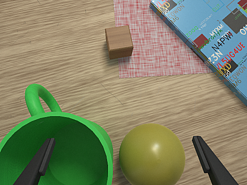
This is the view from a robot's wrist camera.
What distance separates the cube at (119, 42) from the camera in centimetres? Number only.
22.0

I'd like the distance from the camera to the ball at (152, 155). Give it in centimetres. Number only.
16.2

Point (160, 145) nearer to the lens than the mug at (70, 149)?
yes

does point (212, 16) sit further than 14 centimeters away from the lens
yes

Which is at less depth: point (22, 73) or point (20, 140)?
point (20, 140)

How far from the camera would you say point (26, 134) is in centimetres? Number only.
14.5

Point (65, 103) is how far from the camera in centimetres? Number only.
23.3

